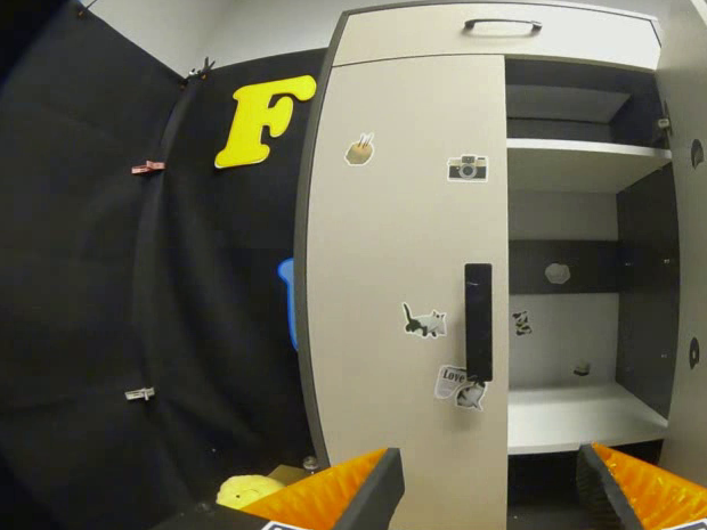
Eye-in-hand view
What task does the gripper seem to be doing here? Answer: Opening or closing a cabinet door
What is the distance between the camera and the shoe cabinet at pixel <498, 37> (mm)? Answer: From the lens, the shoe cabinet at pixel <498, 37> is about 411 mm away.
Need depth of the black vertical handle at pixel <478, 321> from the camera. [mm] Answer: Seen from the camera, the black vertical handle at pixel <478, 321> lies at a depth of 367 mm.
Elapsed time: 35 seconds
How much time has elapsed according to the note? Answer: The elapsed time is 35 seconds.
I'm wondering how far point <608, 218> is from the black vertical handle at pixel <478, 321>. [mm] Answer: The straight-line distance between the black vertical handle at pixel <478, 321> and point <608, 218> is 467 mm.
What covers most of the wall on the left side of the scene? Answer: Most of the wall on the left is covered by black fabric.
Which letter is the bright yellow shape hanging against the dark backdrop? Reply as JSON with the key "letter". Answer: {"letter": "F"}
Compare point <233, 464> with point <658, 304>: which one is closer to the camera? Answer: Comparing point <233, 464> and point <658, 304>, the smaller distance from the camera belongs to point <658, 304>.
